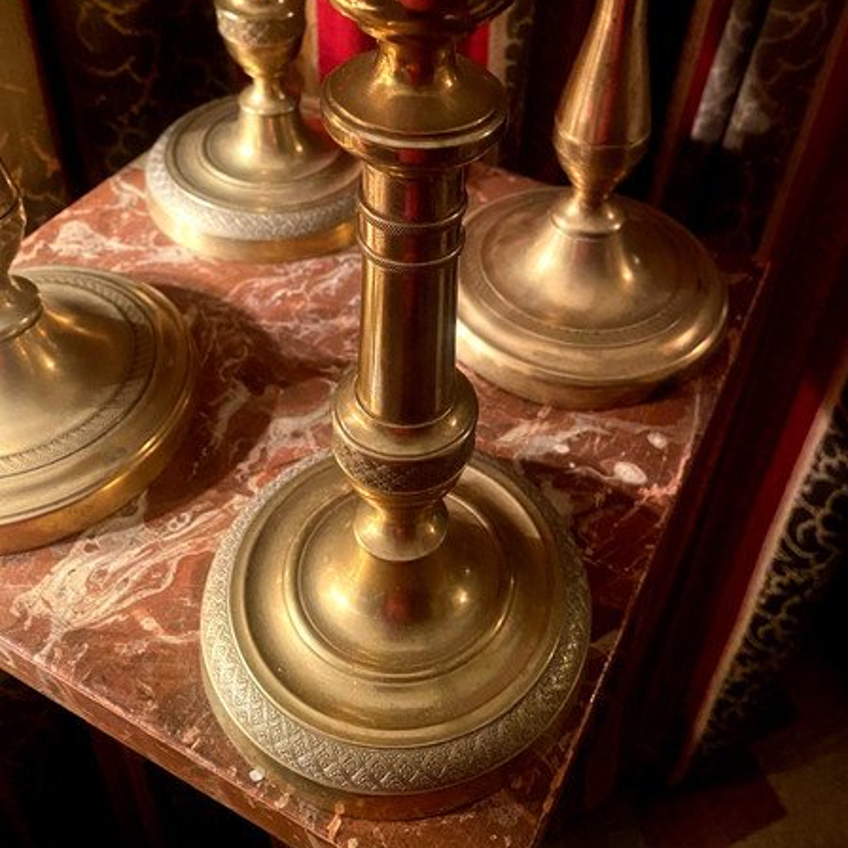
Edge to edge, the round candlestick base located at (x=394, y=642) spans 115 millimetres.
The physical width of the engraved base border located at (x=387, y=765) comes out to 105 millimetres.
